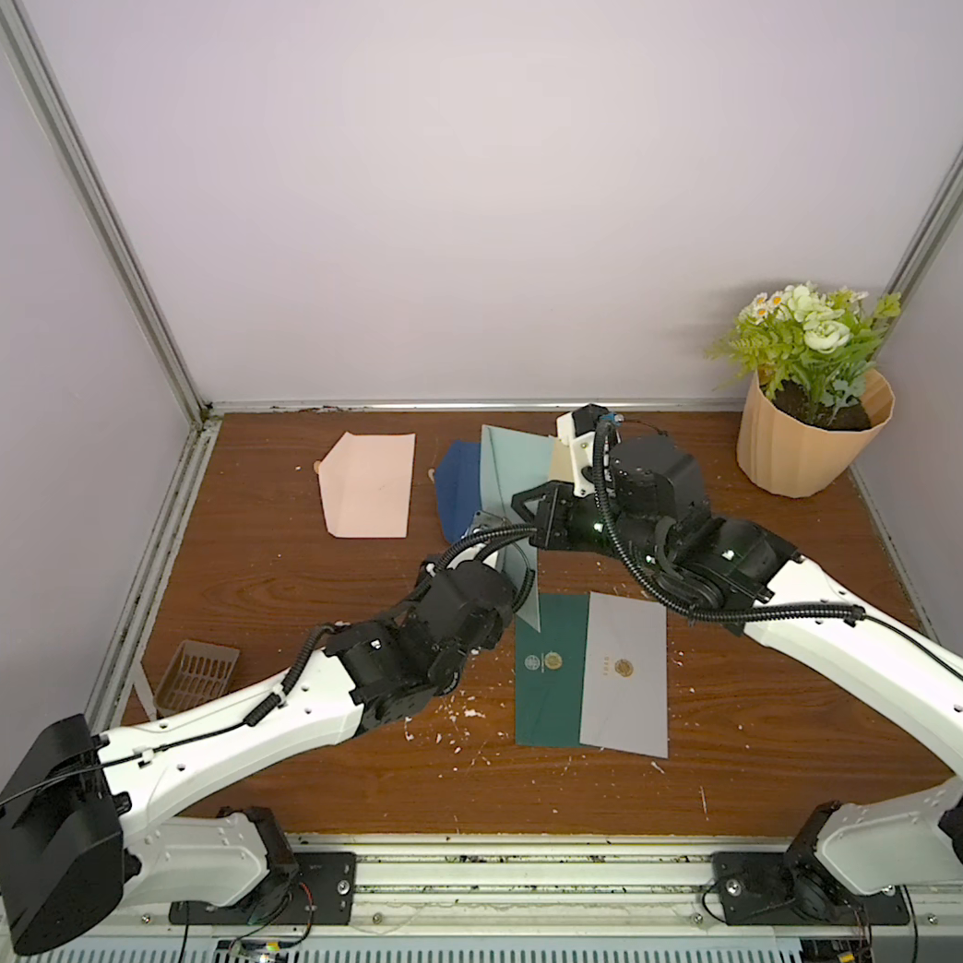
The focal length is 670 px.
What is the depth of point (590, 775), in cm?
83.2
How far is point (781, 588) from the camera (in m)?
0.50
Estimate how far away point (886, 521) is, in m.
1.13
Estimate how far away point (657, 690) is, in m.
0.90
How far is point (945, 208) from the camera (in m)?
0.94
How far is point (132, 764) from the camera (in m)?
0.44
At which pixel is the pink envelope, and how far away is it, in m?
(366, 480), 1.129 m
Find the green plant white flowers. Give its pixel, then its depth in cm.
(812, 342), 89.9 cm
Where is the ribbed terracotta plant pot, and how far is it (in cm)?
(786, 455), 100.9 cm
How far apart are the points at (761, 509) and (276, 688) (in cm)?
86.0
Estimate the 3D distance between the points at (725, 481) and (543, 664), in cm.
46.0
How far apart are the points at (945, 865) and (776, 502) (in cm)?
65.3
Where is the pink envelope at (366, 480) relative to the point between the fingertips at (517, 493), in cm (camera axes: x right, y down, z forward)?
-23.0, -0.7, 39.5
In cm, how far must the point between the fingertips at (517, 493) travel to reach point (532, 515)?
4.3
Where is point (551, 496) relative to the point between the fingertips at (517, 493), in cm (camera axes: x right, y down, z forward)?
2.6, -0.1, -9.8
